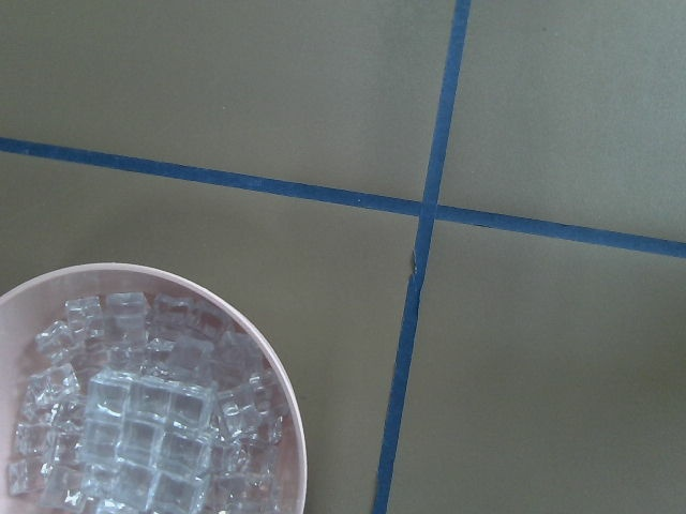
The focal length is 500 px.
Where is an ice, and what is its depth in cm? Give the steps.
Pixel: (25, 473)
Opposite edges: (8, 478), (42, 473)
Size in the image = √((42 - 8)² + (478 - 473)²) = 34 px
Real size ≈ 2.0 cm
Distance = focal length × real size / size in the image = 500 × 2.0 / 34 = 29.4 cm
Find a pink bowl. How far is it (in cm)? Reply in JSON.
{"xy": [34, 304], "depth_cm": 27.2}
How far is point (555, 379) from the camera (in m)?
0.328
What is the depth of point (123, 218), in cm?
35.1
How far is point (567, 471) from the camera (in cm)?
32.5
